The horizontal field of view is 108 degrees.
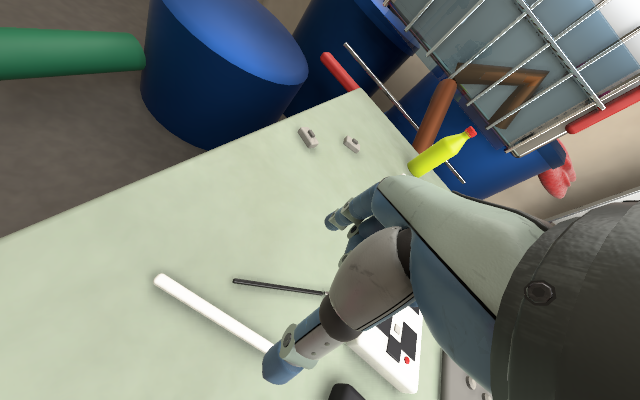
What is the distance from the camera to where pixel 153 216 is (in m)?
0.279

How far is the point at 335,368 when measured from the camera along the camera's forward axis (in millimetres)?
322

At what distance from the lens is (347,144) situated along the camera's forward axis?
25.07 inches

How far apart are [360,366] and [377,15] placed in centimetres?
160.3

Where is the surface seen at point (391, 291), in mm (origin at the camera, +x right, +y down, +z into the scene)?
(22, 28, 73)

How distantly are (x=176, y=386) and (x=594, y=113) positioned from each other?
144.9 centimetres

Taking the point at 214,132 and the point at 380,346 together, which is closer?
the point at 380,346

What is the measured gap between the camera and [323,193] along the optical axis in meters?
0.488

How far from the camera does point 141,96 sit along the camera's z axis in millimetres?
1190

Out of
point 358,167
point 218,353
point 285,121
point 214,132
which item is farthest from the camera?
point 214,132

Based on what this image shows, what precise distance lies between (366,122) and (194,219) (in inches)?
26.47

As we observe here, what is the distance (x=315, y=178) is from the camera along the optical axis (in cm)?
49.7

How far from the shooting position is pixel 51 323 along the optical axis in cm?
19.5

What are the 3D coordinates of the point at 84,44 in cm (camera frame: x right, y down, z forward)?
(-84.1, -55.5, 83.9)

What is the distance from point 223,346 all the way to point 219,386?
35mm

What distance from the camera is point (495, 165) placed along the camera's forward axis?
122.0 cm

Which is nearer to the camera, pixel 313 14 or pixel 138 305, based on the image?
pixel 138 305

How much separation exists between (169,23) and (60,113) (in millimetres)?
576

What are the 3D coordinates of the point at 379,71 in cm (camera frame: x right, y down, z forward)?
(39.8, -86.0, 157.2)

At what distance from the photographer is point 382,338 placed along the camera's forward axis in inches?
13.82

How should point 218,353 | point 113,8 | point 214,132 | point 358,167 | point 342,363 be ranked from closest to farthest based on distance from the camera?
point 218,353 < point 342,363 < point 358,167 < point 214,132 < point 113,8

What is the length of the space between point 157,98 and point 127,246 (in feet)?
3.730

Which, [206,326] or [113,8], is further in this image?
[113,8]
